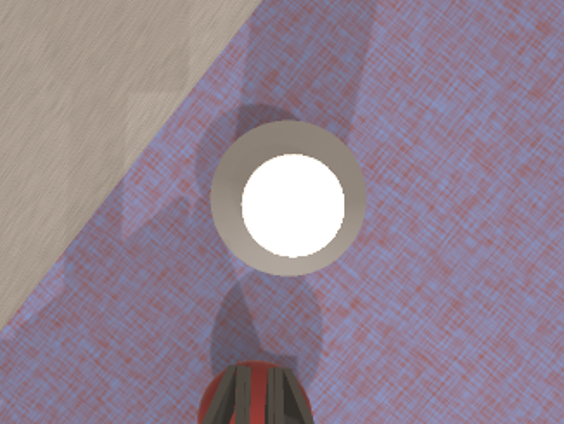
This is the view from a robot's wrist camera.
Tell me whether the spot at pixel (365, 175) is closer to the camera than the spot at pixel (320, 231). True or false?
Answer:
false
Tell me the distance from the camera to the bottle at pixel (288, 198). (in inches)
Answer:
7.8
Compared with the spot at pixel (239, 142), is the spot at pixel (448, 405) closer to the camera? True or false?
Answer:
false
Looking at this photo, what's the depth of the spot at pixel (329, 379), in inches?
Answer:
14.4
distance from camera to the spot at pixel (32, 127), in inches?
Answer:
14.0
Depth to the spot at pixel (38, 305), please. (in inches)
Answer:
14.2
